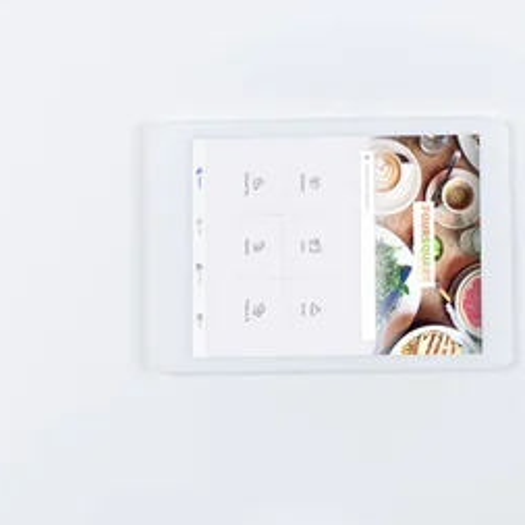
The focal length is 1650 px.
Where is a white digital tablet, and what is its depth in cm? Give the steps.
Location: (328, 243)
Edges: (146, 247), (511, 243)
Size in the image = √((511 - 146)² + (247 - 243)²) = 365 px
Actual size ≈ 20.7 cm
Distance = focal length · actual size / size in the image = 1650 · 20.7 / 365 = 93.6 cm
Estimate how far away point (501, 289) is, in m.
0.932
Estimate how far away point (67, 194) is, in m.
0.951
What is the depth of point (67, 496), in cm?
94.5
